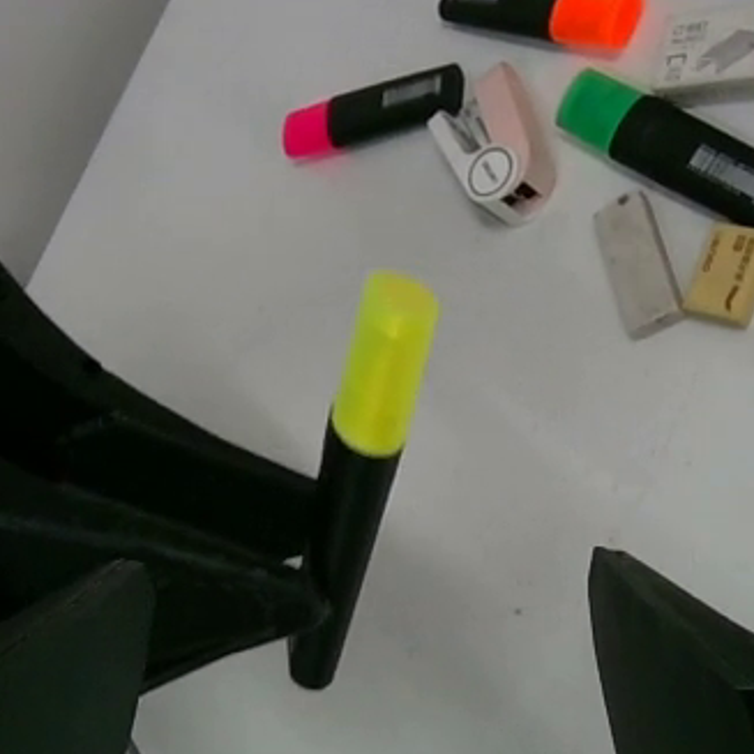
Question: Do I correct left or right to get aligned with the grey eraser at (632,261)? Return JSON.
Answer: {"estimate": "right"}

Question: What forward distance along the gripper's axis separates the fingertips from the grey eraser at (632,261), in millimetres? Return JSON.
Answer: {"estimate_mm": 193}

